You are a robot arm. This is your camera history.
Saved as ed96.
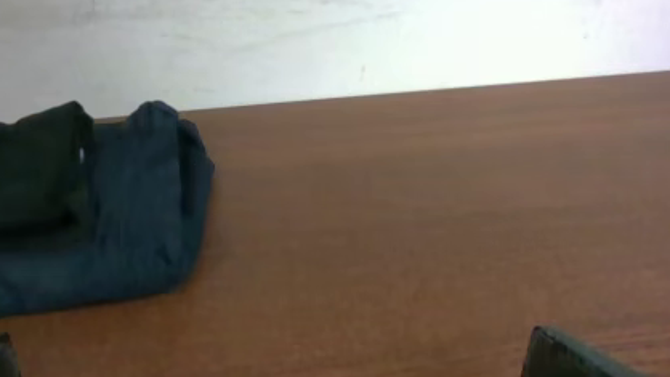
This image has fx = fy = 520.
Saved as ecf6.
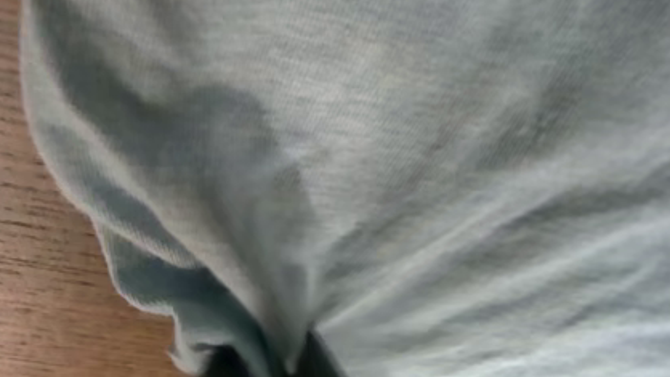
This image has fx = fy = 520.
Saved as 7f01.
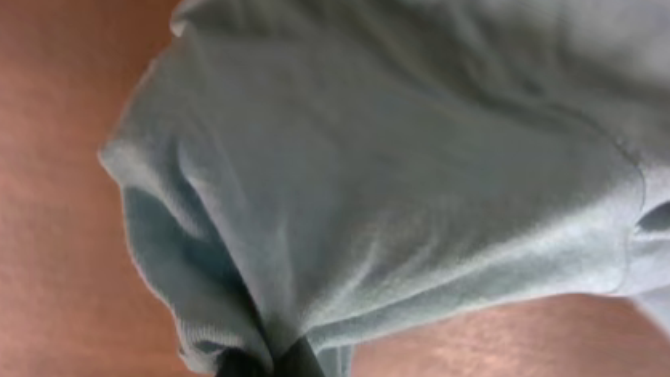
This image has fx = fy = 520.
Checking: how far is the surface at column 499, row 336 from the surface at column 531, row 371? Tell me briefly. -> Roughly 1.1 inches in a straight line.
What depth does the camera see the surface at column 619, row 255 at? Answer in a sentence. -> The surface at column 619, row 255 sits about 8.6 inches away.
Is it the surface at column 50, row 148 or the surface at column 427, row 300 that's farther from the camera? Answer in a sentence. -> It would be the surface at column 427, row 300.
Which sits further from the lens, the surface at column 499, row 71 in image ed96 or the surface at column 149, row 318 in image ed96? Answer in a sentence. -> The surface at column 499, row 71 in image ed96 is deeper.
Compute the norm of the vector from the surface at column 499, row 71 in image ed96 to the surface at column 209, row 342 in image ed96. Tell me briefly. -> Best guess: 19.4 inches.
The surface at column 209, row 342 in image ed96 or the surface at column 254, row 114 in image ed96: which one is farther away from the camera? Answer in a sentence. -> The surface at column 254, row 114 in image ed96 is further.
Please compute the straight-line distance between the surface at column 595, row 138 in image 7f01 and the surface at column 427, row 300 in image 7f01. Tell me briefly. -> Around 3.4 inches.
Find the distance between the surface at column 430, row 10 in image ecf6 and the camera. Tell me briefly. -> Roughly 2.7 inches from the viewpoint.
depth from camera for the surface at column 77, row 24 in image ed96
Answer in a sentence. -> The depth is 21.3 inches.
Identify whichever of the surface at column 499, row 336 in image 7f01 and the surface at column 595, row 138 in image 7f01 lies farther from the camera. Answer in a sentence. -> The surface at column 499, row 336 in image 7f01 is the farther one.
